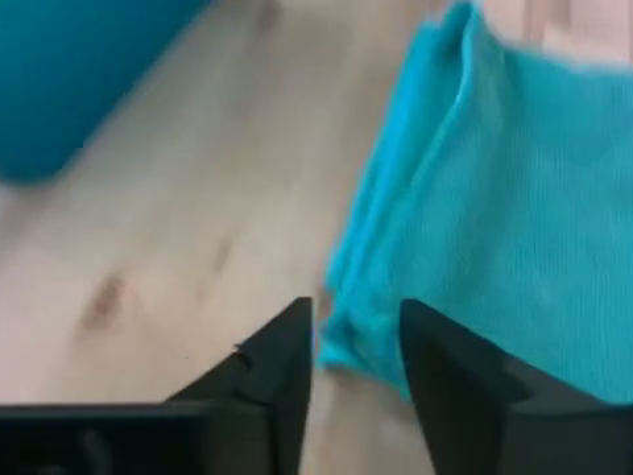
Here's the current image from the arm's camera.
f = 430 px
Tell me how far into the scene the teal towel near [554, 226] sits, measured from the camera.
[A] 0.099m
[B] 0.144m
B
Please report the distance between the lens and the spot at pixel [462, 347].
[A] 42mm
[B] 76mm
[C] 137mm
B
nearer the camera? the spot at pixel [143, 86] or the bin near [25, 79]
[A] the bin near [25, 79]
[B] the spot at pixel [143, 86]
A
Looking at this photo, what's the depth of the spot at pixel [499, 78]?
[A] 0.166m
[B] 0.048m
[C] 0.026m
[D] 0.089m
A
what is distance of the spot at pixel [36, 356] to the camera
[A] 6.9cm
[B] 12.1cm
B
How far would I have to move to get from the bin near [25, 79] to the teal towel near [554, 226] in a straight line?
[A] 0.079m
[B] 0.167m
B
